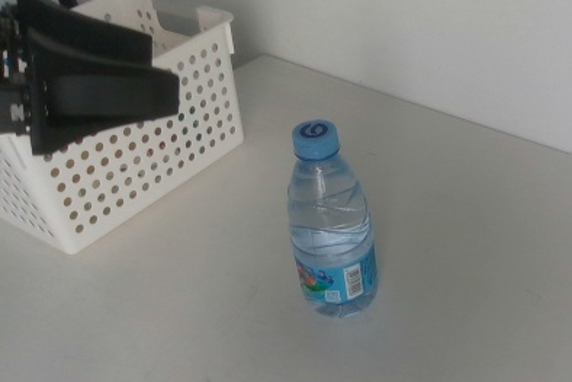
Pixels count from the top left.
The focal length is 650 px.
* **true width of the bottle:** 6.1 cm
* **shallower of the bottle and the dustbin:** The bottle
